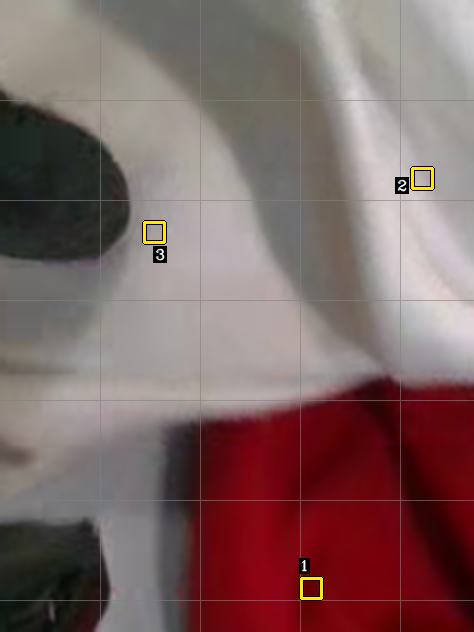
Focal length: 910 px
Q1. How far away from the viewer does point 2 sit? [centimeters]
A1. 11.7 cm

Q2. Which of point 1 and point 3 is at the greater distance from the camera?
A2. point 1

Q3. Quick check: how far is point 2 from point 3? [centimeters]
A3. 3.5 cm

